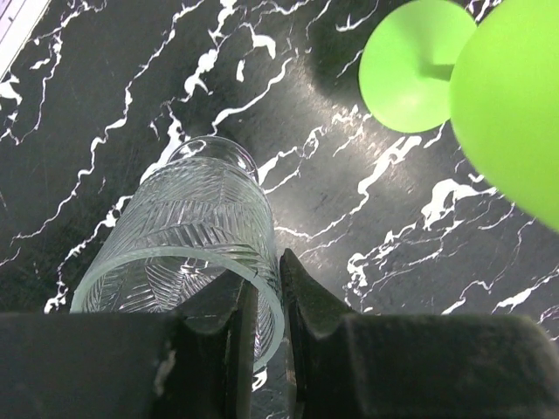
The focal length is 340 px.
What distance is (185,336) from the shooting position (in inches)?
1.55

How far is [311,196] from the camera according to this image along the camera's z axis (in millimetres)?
235

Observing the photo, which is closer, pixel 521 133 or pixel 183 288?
pixel 521 133

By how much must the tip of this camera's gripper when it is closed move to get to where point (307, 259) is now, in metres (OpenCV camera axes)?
(0.028, 0.017, 0.107)

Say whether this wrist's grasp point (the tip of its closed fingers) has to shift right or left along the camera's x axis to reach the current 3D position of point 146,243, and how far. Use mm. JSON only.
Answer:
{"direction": "left", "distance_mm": 36}

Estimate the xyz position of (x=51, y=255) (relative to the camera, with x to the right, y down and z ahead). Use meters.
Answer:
(-0.159, 0.031, 0.242)

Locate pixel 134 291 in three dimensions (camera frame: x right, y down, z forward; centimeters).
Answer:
(-5.8, 3.3, 14.2)

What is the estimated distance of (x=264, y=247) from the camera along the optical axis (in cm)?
12.0

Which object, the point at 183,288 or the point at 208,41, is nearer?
the point at 183,288

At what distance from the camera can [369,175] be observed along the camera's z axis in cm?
23.1

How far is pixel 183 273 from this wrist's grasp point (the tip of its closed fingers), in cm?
4.6

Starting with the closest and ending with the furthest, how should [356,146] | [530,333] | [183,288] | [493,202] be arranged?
[530,333] < [183,288] < [356,146] < [493,202]

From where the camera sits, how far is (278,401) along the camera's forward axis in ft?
1.05

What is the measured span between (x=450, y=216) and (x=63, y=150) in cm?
26.6

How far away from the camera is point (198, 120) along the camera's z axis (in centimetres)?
20.9

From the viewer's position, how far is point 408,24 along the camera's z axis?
191 millimetres

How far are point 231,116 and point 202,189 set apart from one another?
0.315 feet

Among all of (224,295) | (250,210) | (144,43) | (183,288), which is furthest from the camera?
(144,43)

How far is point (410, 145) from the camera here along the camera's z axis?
0.736ft

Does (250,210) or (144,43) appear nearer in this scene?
(250,210)

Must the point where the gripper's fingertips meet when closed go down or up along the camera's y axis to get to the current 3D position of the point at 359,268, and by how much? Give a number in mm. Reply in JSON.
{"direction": "down", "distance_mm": 24}

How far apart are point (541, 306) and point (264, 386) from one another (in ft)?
0.83

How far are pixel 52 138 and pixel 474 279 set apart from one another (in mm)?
321

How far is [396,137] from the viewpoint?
0.726ft

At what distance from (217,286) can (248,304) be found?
0.035 feet

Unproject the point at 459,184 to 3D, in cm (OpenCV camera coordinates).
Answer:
(13.1, -1.9, 23.8)

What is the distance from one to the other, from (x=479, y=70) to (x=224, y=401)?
0.11 metres
